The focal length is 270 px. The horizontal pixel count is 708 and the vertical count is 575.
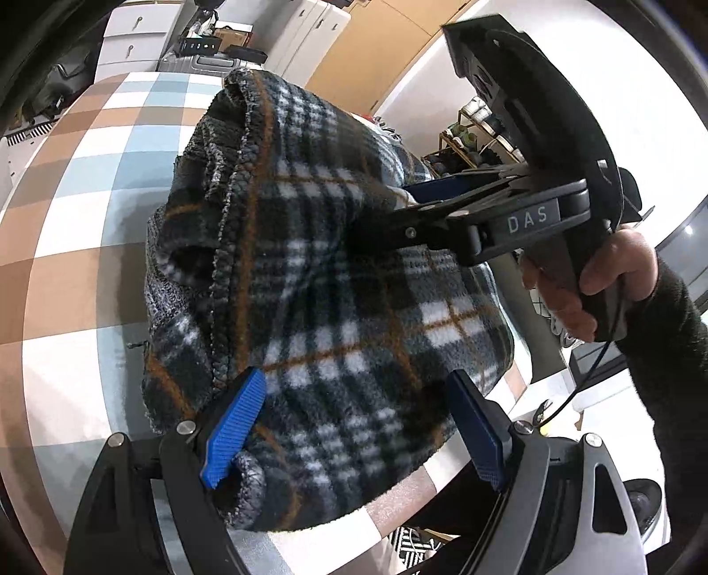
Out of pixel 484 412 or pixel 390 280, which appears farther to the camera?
pixel 390 280

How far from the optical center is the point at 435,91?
152.4cm

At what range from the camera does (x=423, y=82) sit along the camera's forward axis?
5.149 feet

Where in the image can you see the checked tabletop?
[66, 186]

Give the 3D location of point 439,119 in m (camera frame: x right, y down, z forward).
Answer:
(0.598, -1.296, 1.556)

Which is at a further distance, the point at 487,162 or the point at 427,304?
the point at 487,162

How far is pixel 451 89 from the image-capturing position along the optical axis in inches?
56.18

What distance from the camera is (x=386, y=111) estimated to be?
1.887 m

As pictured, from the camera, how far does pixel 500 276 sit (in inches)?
15.97

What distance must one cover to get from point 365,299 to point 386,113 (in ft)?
7.788

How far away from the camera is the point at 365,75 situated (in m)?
1.516

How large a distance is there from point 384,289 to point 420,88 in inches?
89.50

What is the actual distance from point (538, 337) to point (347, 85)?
6.832ft

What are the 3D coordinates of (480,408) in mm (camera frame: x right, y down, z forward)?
(43, 38, 81)

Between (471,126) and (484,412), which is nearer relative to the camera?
(484,412)

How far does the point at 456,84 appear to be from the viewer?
138.6cm

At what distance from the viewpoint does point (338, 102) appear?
1691 millimetres

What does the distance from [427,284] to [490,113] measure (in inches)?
59.13
